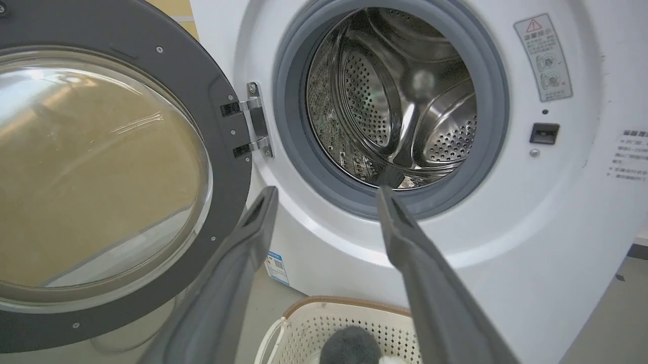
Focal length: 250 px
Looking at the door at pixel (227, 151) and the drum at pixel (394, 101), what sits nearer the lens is the door.
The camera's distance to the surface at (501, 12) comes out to 22.5 centimeters.
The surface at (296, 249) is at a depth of 56.6 centimeters.
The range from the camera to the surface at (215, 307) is 6.4 centimeters.
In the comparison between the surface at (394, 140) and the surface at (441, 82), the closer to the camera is the surface at (441, 82).
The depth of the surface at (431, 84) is 62.9 centimeters.
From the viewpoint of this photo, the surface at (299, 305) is 48.2 centimeters away.
